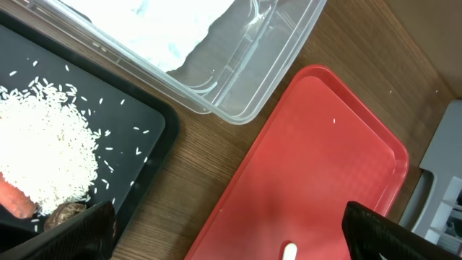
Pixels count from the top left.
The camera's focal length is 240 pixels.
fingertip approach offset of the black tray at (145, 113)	17.0 cm
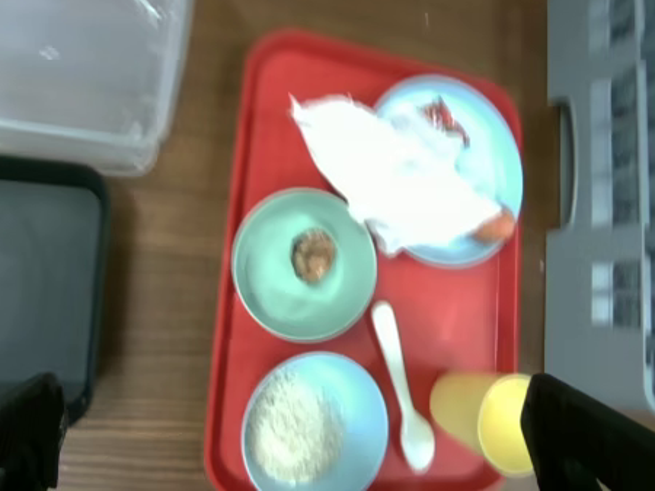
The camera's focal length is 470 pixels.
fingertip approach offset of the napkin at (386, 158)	30.0 cm
